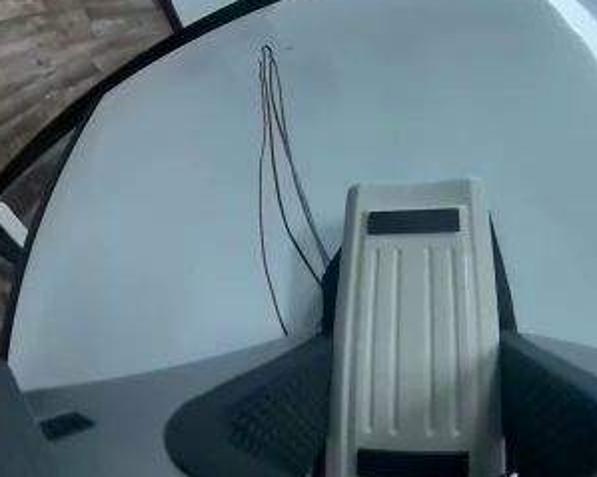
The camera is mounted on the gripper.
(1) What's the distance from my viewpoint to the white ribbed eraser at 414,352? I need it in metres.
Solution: Approximately 0.085 metres.
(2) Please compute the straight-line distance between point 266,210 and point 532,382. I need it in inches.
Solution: About 5.8 inches.
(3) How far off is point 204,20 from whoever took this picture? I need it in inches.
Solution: I'd estimate 16.4 inches.
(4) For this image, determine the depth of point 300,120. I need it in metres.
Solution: Close to 0.201 metres.
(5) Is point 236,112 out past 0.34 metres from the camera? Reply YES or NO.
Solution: NO
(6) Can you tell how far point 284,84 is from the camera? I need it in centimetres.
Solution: 23.5 centimetres.
